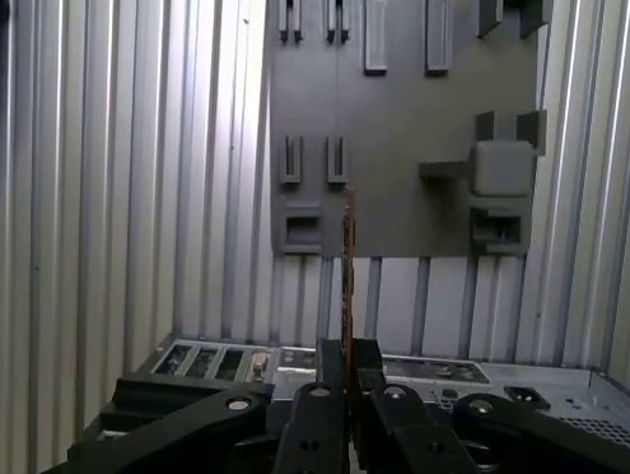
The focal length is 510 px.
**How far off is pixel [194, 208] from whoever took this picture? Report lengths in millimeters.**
397mm

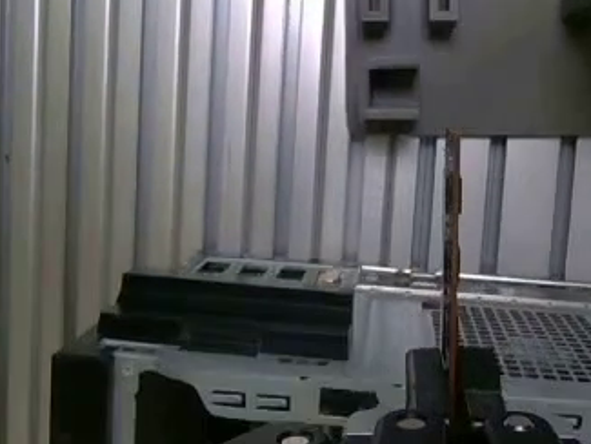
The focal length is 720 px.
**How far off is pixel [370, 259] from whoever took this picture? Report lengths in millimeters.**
405mm

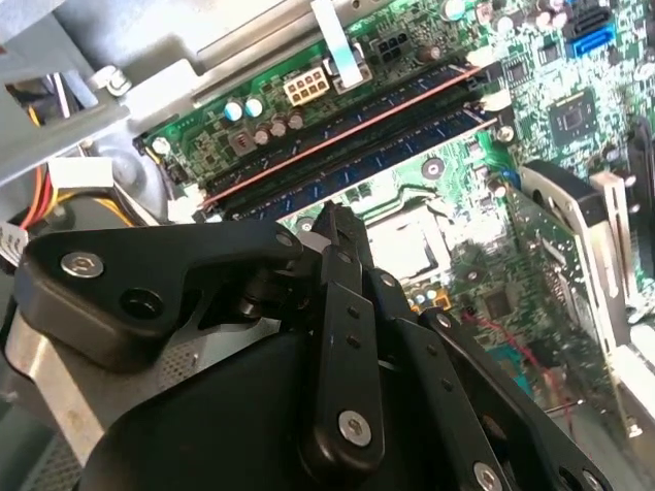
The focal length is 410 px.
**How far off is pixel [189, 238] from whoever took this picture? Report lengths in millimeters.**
90mm

